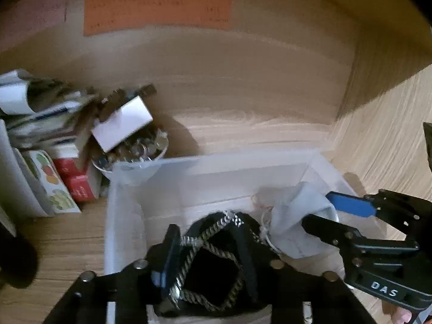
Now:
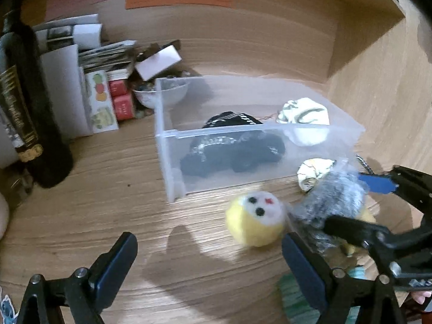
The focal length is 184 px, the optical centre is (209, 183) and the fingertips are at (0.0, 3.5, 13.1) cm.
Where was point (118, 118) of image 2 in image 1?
[78, 201]
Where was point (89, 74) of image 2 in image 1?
[31, 153]
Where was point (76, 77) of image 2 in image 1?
[12, 158]
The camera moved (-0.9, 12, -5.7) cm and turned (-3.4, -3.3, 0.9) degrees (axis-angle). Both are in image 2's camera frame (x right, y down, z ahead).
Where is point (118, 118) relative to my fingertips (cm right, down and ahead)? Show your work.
Same point in image 1: (78, 201)
Lens distortion: too large to triangulate
Depth ≈ 26.4 cm
Right of the camera ≈ -14.9 cm
Down from the camera ≈ -10.7 cm
Offset = (right, down, depth) − fingertips = (-14.9, -10.7, 26.4) − (0.0, 3.5, 13.1) = (-14.9, -14.2, 13.3) cm
Would the fingertips close on that exact spot? no
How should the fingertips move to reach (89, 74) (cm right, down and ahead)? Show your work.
Same point in image 1: (31, 153)
Lens distortion: too large to triangulate
Depth ≈ 18.7 cm
Right of the camera ≈ -17.1 cm
Down from the camera ≈ -15.5 cm
Offset = (right, down, depth) − fingertips = (-17.1, -15.5, 18.7) − (0.0, 3.5, 13.1) = (-17.1, -19.0, 5.6) cm
Would the fingertips close on that exact spot? no
